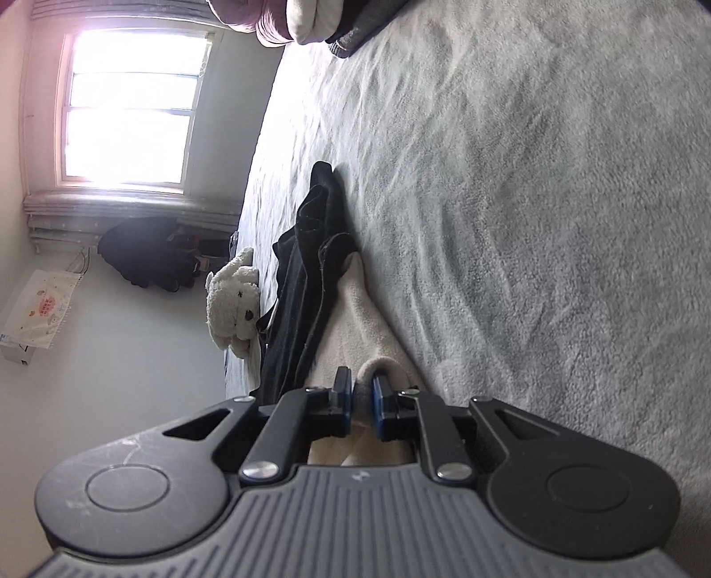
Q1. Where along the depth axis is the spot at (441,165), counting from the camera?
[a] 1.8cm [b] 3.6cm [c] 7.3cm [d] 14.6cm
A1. d

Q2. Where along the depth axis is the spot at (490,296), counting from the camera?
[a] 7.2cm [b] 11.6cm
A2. b

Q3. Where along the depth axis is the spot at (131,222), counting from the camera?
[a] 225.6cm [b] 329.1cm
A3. a

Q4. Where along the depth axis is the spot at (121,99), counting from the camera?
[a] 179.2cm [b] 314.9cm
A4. a

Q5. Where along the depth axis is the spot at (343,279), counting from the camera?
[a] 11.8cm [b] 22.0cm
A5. b

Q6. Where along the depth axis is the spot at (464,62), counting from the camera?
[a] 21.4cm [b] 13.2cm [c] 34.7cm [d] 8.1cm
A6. b

